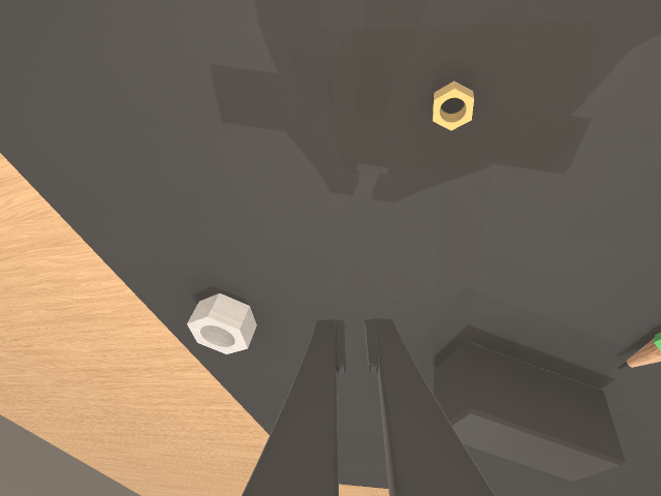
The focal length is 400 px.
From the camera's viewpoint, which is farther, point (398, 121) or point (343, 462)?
point (343, 462)

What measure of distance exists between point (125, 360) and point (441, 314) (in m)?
2.68

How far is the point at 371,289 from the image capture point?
163mm

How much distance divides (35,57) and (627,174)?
6.82 inches

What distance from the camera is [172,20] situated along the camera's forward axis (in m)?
0.11

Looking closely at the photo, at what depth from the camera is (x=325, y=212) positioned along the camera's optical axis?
0.14 metres

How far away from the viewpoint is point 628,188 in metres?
0.11

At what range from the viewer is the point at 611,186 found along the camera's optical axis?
0.11m

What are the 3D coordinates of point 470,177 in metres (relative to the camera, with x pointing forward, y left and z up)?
(0.120, -0.042, 0.021)

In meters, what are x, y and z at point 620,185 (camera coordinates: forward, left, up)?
(0.113, -0.081, 0.017)

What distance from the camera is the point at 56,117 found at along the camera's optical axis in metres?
0.13

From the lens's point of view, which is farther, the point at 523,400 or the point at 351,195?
the point at 523,400

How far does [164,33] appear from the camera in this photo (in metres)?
0.11

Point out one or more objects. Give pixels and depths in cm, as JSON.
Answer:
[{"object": "nut", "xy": [226, 318], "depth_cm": 17.8}]

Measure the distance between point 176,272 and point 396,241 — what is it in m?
0.10

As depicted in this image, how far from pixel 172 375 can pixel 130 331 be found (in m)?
0.45

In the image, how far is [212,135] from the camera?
0.419ft

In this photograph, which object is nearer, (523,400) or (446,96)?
(446,96)
